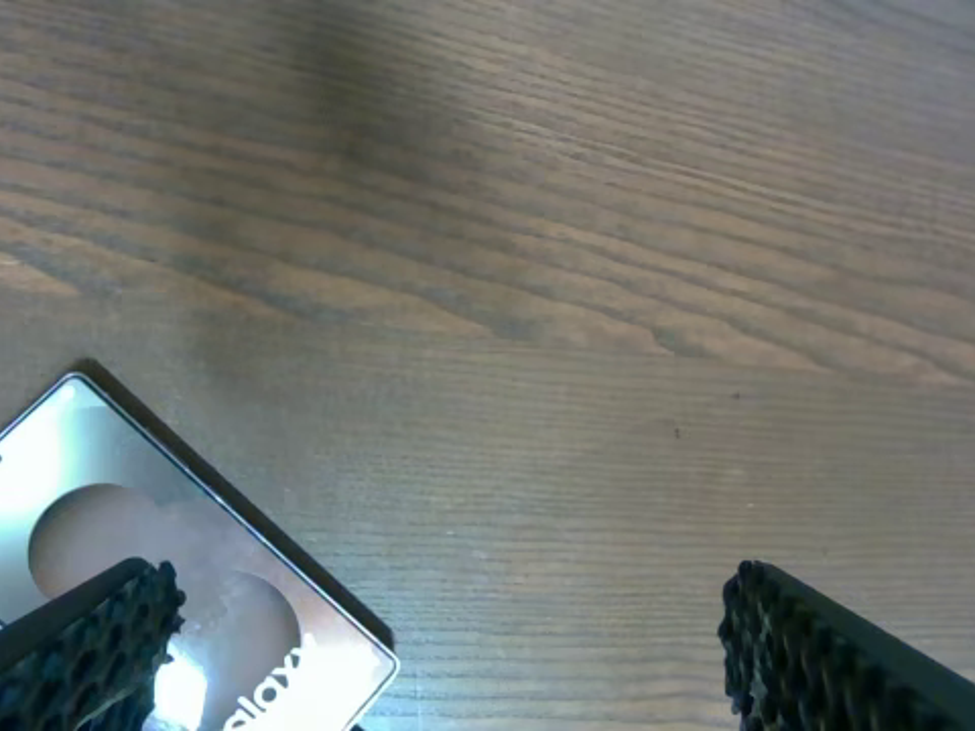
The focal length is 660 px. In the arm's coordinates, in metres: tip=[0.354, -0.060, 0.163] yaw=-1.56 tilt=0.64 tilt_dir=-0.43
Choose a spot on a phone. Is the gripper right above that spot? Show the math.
Phone: at (78, 496)
Spot straight below the gripper: (314, 498)
Error right in the picture: about -0.081 m
Error up in the picture: about 0.002 m
Picture right, in the arm's axes = (cos(yaw), sin(yaw)) = (cos(-1.56), sin(-1.56)) = (0.011, -1.000)
Picture up, in the arm's axes = (-sin(yaw), cos(yaw)) = (1.000, 0.011)
Move = error right * picture right + error up * picture up = -0.081 * (0.011, -1.000) + 0.002 * (1.000, 0.011) = (0.001, 0.081) m
Target = tip + move = (0.354, -0.060) + (0.001, 0.081) = (0.355, 0.021) m
Length of the move = sqrt(0.001^2 + 0.081^2) = 0.081 m
Lined up (within 0.02 m)? 0.081 >= 0.02, so no
